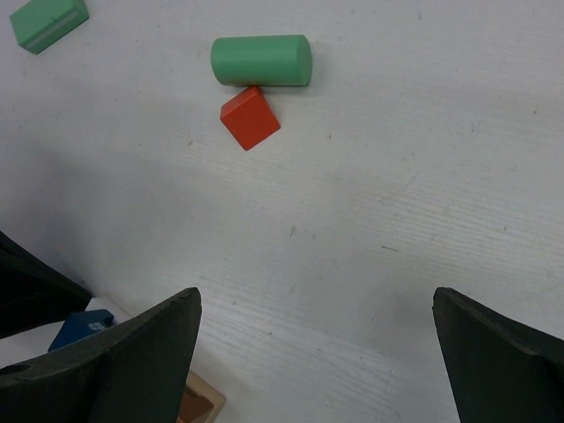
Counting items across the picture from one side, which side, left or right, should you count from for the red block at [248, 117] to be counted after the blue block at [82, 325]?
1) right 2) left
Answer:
2
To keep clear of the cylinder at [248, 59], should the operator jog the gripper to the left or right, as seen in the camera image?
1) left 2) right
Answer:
2
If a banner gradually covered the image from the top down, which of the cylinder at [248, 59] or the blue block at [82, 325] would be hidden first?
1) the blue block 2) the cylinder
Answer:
2
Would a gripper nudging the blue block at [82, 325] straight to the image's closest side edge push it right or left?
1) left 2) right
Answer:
1
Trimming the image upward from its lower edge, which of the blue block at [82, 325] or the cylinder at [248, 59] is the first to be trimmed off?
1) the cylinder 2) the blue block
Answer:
2
